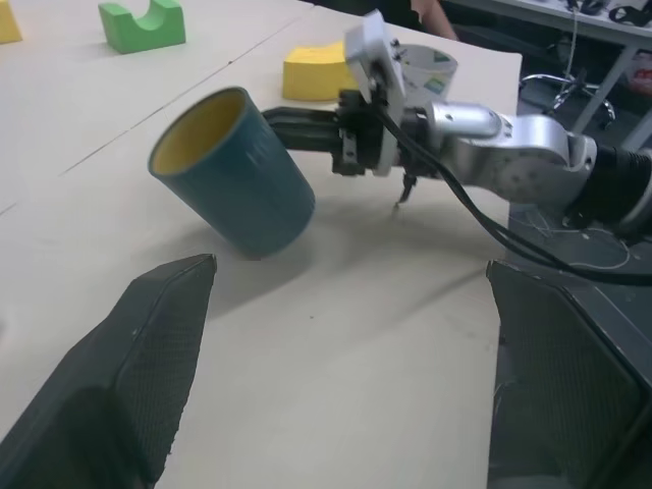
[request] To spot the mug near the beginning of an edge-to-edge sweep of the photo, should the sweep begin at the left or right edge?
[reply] left
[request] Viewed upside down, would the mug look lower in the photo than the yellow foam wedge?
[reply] no
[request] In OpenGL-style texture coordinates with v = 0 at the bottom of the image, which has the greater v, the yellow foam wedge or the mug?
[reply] the yellow foam wedge
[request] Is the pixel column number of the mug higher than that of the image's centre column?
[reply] no
